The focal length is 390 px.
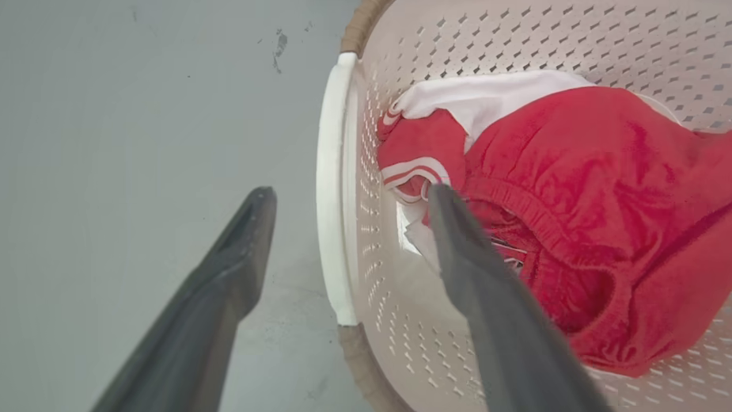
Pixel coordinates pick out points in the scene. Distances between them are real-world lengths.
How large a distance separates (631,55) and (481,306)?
276 millimetres

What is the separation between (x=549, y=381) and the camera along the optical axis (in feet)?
0.197

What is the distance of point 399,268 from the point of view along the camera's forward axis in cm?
30.3

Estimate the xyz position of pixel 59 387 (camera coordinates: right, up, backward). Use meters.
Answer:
(-0.271, -0.161, -0.346)

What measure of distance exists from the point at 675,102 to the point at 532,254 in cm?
17.0

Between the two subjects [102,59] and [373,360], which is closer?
[373,360]

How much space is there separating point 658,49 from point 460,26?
0.456 feet

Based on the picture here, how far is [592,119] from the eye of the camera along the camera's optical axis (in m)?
0.263

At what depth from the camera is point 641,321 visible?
0.248m

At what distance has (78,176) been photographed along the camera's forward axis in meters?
0.359

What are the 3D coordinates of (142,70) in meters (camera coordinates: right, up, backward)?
(-0.218, 0.132, -0.366)

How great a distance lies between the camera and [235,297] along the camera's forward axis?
0.080 metres

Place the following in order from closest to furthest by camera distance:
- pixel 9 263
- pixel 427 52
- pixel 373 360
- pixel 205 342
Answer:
1. pixel 205 342
2. pixel 373 360
3. pixel 427 52
4. pixel 9 263

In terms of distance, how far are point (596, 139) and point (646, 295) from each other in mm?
105

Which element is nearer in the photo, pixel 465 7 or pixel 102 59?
pixel 465 7

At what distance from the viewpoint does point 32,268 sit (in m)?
0.352

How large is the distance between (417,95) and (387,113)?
27 mm

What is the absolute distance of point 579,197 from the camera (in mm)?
251

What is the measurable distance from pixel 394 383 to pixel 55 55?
17.40 inches

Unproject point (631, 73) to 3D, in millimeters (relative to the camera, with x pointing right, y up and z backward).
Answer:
(197, 98, -278)

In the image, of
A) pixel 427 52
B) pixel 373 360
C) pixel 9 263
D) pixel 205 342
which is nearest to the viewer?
pixel 205 342

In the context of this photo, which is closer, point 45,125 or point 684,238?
point 684,238

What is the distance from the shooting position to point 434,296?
0.305 meters
